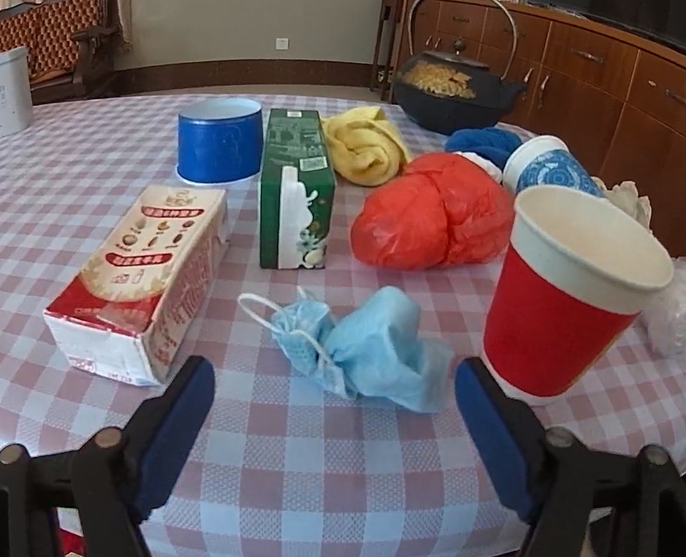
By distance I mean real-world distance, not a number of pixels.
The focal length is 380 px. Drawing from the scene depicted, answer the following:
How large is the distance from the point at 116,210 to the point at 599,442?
0.327 meters

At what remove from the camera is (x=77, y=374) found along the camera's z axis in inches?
5.21

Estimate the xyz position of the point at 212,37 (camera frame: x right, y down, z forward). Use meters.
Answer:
(-0.857, -1.600, 2.003)

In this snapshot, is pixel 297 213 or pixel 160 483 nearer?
pixel 160 483

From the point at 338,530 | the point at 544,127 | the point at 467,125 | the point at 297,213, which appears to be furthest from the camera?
the point at 544,127

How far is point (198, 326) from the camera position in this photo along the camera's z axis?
0.167 meters

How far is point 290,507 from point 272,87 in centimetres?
262.1

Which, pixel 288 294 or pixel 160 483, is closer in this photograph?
pixel 160 483

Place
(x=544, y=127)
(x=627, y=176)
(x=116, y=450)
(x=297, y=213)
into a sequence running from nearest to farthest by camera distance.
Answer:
(x=116, y=450) → (x=297, y=213) → (x=627, y=176) → (x=544, y=127)

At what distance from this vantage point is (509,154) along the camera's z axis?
0.282 m

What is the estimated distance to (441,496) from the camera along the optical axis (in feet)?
0.388

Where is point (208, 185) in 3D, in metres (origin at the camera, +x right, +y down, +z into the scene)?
(-0.104, -0.071, 0.270)

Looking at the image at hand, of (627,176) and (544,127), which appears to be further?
(544,127)

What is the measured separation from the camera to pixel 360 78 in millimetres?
2497

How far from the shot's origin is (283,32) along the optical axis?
212.2 centimetres

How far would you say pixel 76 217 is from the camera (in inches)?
8.75

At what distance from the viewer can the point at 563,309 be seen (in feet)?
0.375

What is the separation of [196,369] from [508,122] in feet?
4.830

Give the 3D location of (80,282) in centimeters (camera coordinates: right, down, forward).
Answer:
(-11.2, 0.3, 13.2)

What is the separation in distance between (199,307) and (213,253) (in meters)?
0.030

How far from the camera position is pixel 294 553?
11.2 centimetres

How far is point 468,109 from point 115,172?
0.372m

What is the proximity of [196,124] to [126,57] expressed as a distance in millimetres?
2531
